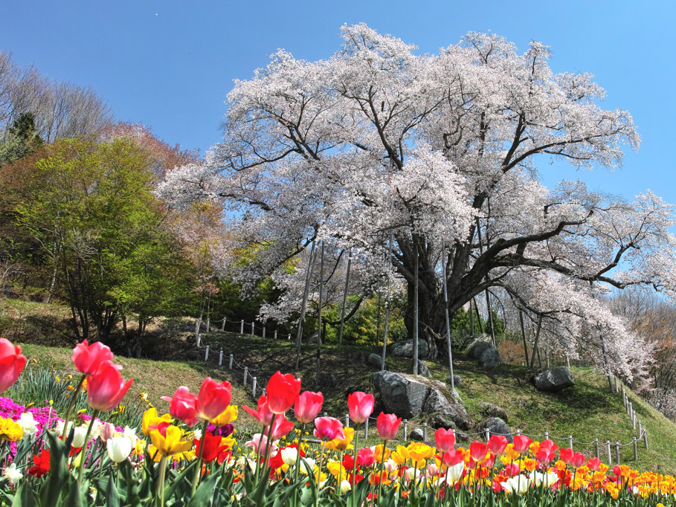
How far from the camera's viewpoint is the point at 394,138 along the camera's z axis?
16.6 meters

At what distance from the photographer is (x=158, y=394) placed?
1187cm

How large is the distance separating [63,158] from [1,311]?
6.28 metres

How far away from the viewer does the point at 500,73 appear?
54.3 ft

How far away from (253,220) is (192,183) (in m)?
2.51

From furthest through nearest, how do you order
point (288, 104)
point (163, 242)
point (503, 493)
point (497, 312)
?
point (497, 312)
point (163, 242)
point (288, 104)
point (503, 493)

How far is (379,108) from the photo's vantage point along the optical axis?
1651 cm

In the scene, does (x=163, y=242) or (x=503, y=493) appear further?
(x=163, y=242)

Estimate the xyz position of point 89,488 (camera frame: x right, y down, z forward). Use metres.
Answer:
(-0.73, 0.69, 1.42)

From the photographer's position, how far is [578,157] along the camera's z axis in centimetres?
1578

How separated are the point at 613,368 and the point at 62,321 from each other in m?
18.4

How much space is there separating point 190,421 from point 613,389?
642 inches

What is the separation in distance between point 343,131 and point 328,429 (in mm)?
16901

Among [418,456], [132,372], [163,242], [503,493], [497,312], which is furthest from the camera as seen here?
[497,312]

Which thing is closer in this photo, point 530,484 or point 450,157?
point 530,484

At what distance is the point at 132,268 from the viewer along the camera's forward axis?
16481 mm

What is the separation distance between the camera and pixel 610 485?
2.55 m

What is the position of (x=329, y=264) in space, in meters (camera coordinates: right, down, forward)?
(-0.30, 0.40, 18.08)

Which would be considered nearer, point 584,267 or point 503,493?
point 503,493

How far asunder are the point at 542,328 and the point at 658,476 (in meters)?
14.1

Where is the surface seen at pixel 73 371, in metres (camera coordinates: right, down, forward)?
(-5.97, 2.67, 11.01)

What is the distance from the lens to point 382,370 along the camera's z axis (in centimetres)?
1339

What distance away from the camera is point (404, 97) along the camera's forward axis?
48.6 ft
